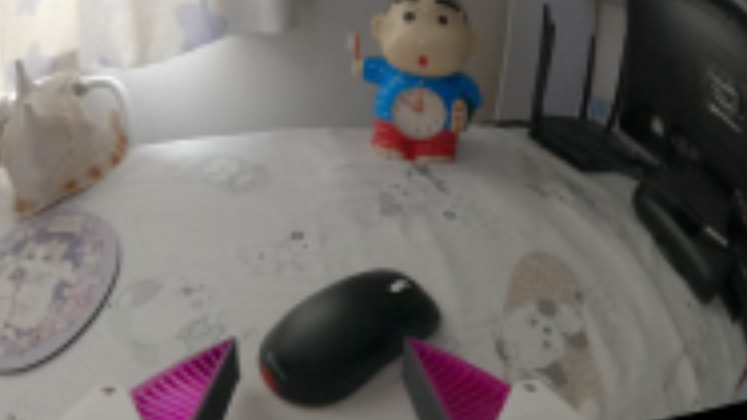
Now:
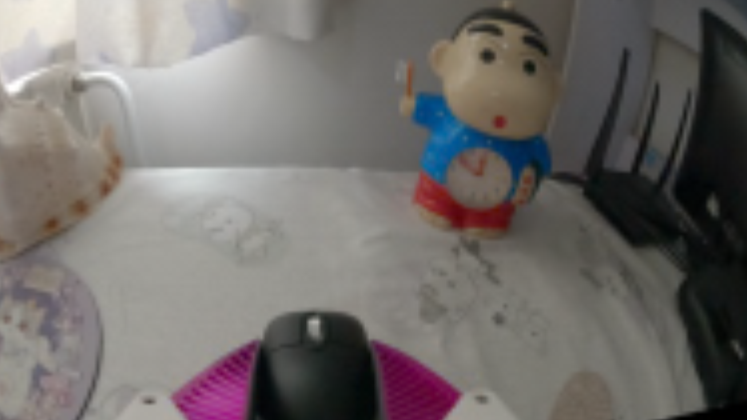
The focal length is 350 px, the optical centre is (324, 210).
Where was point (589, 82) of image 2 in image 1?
[532, 48]
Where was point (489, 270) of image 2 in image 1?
[438, 184]
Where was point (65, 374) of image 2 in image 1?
[86, 282]
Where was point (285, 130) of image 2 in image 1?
[263, 116]
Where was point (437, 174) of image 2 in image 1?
[385, 113]
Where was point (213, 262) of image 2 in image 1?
[212, 193]
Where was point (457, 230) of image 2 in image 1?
[409, 160]
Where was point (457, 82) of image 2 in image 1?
[390, 39]
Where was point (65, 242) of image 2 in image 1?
[83, 198]
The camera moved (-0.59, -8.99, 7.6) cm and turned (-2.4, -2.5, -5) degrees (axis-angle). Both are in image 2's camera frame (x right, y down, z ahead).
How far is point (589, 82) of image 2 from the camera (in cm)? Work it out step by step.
Same point in image 1: (532, 48)
Lens distortion: too large to triangulate
Depth ≈ 51.4 cm
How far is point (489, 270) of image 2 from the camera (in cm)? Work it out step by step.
Same point in image 1: (438, 184)
Lens distortion: too large to triangulate
Depth ≈ 30.1 cm
